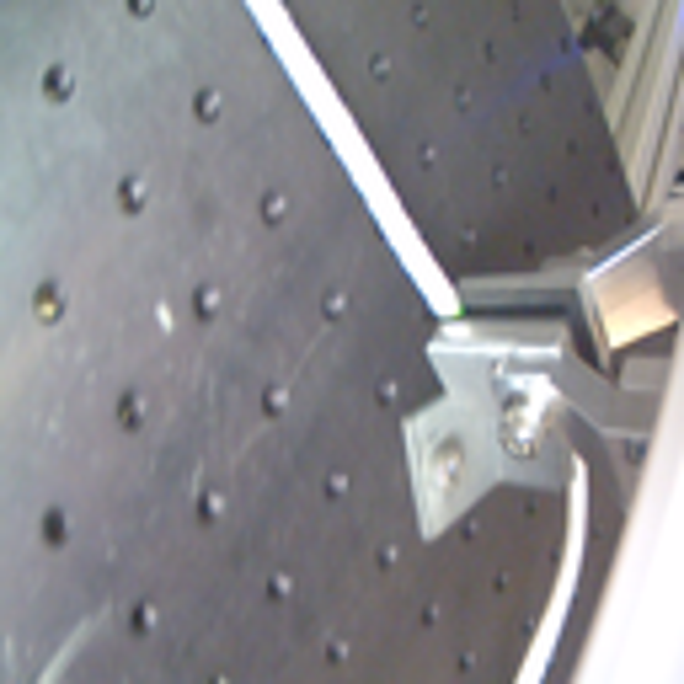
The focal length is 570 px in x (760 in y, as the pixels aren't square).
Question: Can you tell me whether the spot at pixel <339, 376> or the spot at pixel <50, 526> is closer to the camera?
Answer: the spot at pixel <50, 526>

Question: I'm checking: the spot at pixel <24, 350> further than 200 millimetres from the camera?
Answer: no

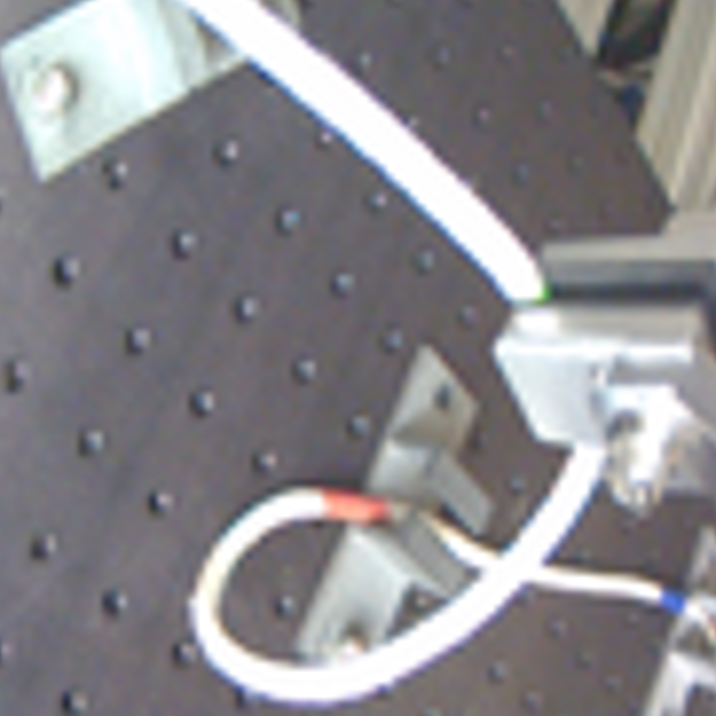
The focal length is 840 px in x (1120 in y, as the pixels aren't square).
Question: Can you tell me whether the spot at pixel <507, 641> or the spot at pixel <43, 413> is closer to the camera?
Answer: the spot at pixel <43, 413>

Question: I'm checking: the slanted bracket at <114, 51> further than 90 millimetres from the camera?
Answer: yes

